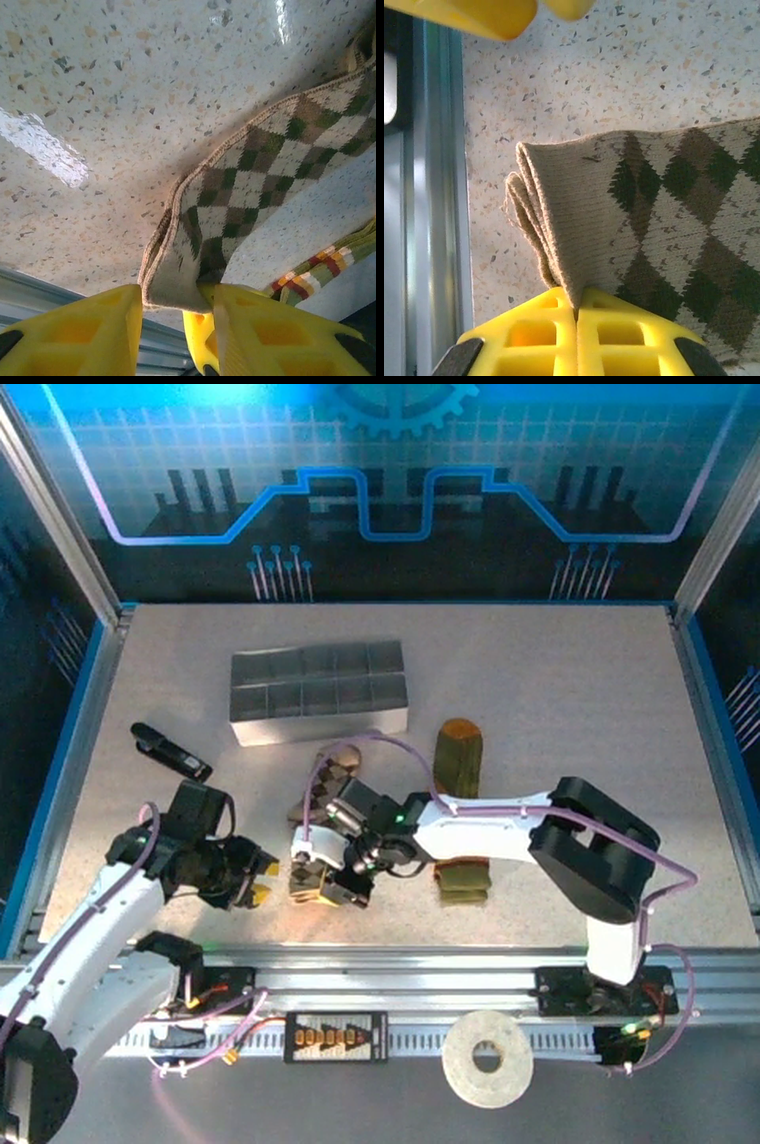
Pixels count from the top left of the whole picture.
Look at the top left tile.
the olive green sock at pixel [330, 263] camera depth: 316 millimetres
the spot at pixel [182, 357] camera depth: 382 millimetres
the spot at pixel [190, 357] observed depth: 394 millimetres
